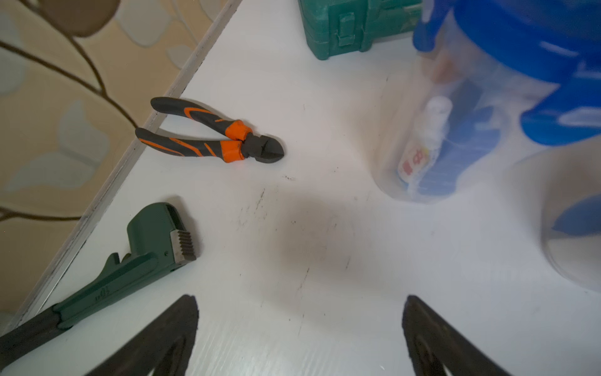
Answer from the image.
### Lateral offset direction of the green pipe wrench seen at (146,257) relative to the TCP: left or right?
For alignment with the green pipe wrench seen at (146,257), the direction of travel is left.

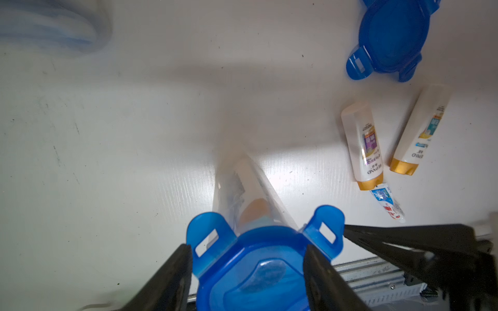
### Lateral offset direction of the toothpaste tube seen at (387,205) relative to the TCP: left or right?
For alignment with the toothpaste tube seen at (387,205), the direction of travel is right.

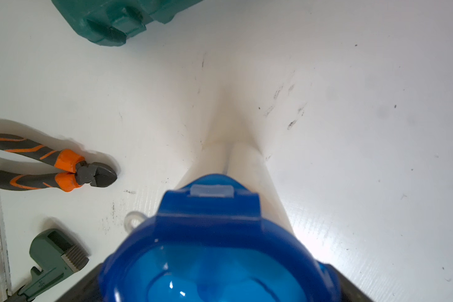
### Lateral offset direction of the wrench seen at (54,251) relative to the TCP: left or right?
For alignment with the wrench seen at (54,251), the direction of travel is left.

